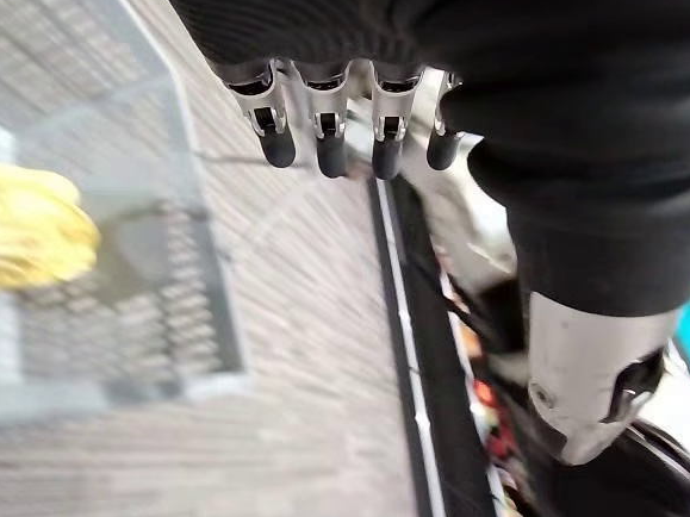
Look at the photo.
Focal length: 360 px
* **distance from camera to point x=255, y=117:** 148 mm
* **point x=622, y=301 camera distance:** 88 mm
* **depth to point x=627, y=266:** 81 mm
* **point x=634, y=479 depth (from camera):** 156 mm
* **camera distance point x=321, y=120 minus point x=619, y=104:** 119 mm
* **point x=274, y=151 depth (from camera):** 169 mm
